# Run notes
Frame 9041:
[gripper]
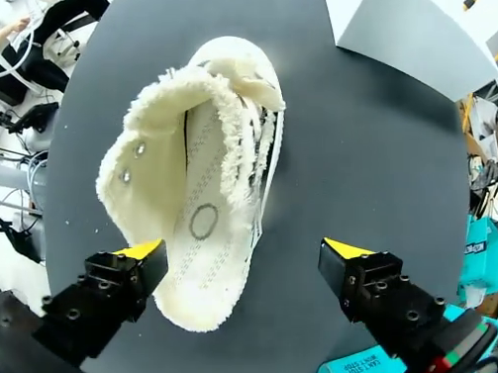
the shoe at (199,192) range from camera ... 18.1 cm.
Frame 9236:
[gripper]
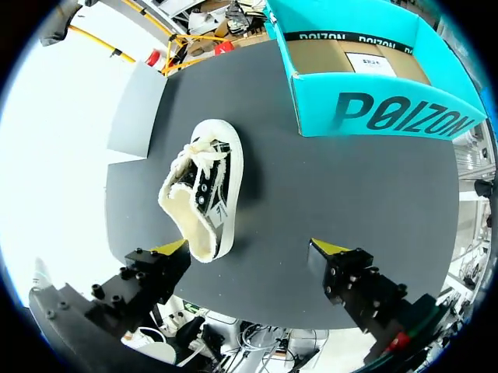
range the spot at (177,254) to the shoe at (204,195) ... 14.0 cm.
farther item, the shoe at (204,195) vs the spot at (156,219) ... The spot at (156,219).
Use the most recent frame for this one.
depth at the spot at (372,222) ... 21.1 cm.
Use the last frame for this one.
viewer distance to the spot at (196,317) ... 96.1 cm.
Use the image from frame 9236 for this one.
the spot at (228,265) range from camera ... 29.1 cm.
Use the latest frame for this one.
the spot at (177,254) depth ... 9.0 cm.
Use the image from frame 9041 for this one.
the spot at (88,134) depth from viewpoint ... 18.7 cm.
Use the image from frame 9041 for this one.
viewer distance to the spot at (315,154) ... 19.9 cm.
